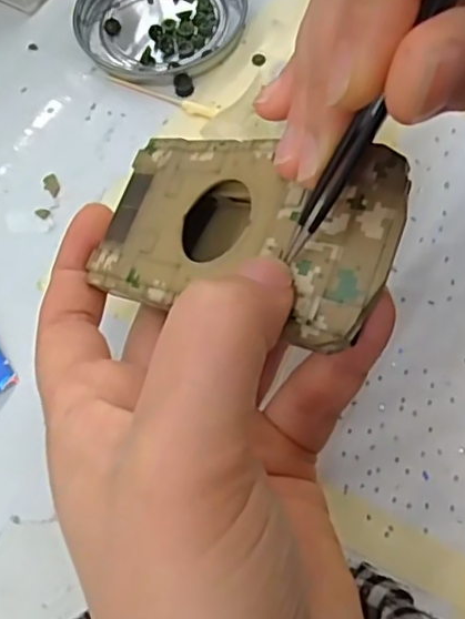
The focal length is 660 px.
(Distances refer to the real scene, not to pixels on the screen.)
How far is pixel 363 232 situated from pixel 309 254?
1.4cm

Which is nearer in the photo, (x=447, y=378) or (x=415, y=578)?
(x=415, y=578)

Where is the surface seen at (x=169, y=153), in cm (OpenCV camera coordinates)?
(-1.9, -4.8, 19.6)

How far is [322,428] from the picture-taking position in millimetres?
175

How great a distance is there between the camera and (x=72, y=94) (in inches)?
11.46

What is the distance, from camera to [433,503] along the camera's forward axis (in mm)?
215

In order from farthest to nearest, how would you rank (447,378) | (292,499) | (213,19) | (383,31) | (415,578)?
1. (213,19)
2. (447,378)
3. (415,578)
4. (292,499)
5. (383,31)

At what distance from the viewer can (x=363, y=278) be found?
0.140 meters

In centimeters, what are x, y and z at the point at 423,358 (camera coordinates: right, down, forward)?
(6.8, 1.7, 23.2)

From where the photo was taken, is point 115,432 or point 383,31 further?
point 115,432

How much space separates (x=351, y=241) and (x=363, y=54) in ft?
0.141

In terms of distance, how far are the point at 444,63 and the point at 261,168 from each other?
70 mm

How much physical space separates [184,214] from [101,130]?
0.400 ft

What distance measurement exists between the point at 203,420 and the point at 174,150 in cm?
10.4

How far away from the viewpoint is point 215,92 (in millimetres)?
283

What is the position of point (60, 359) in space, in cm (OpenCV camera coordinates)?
(-4.4, 1.2, 17.6)

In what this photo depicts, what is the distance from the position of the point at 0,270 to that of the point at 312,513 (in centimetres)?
16.0

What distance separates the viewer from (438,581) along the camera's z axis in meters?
0.207

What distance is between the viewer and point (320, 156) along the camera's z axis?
0.448 feet

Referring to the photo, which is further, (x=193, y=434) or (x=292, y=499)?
(x=292, y=499)

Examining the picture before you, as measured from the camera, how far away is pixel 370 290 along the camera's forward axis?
138 mm

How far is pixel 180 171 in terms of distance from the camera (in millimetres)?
190

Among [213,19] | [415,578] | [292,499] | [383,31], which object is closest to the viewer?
[383,31]
